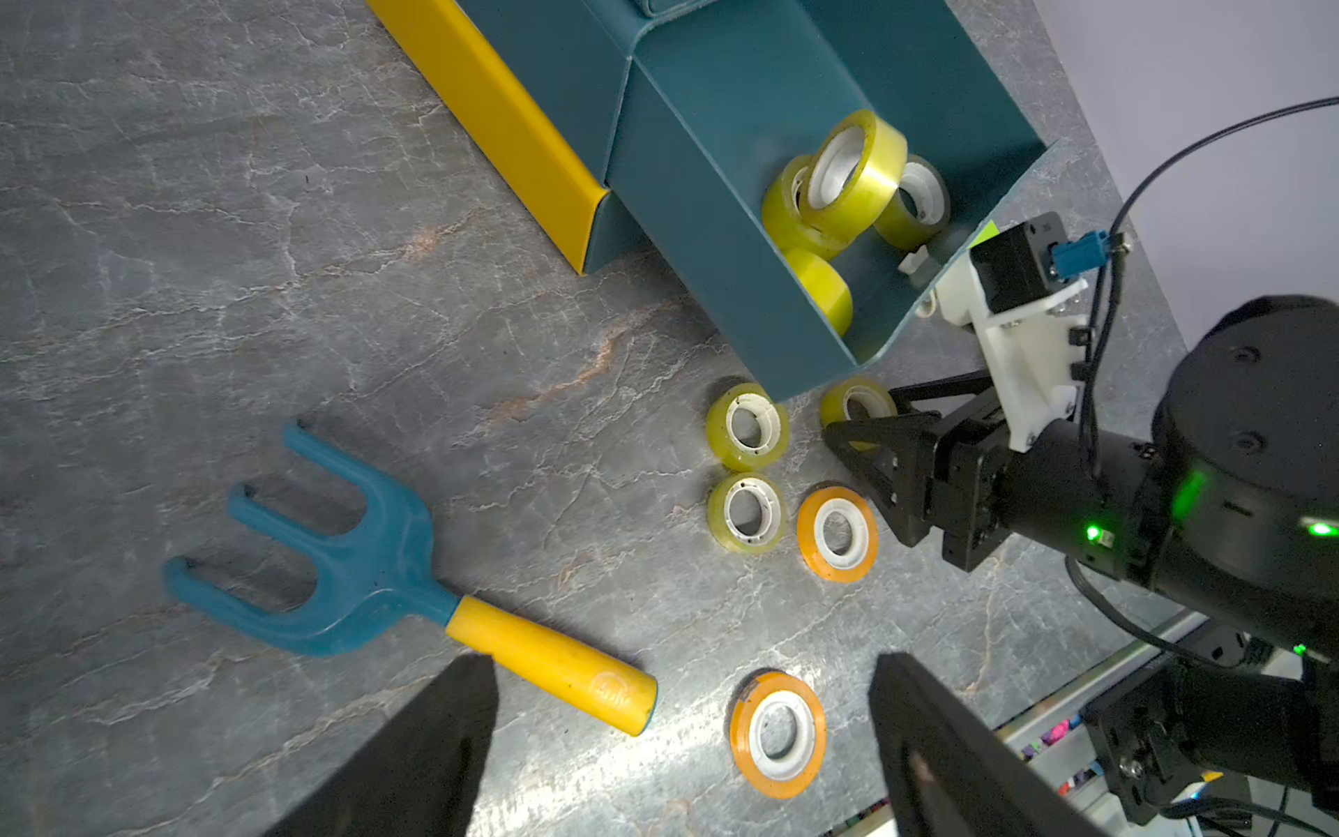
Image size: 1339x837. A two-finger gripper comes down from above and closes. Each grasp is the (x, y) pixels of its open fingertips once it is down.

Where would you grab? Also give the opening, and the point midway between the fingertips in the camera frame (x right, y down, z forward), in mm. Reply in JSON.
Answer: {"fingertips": [[745, 810], [803, 659]], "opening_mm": 76, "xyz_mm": [55, 162, 256]}

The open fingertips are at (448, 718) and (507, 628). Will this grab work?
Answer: No

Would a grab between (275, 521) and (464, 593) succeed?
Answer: No

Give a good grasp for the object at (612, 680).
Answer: [[422, 649], [474, 564]]

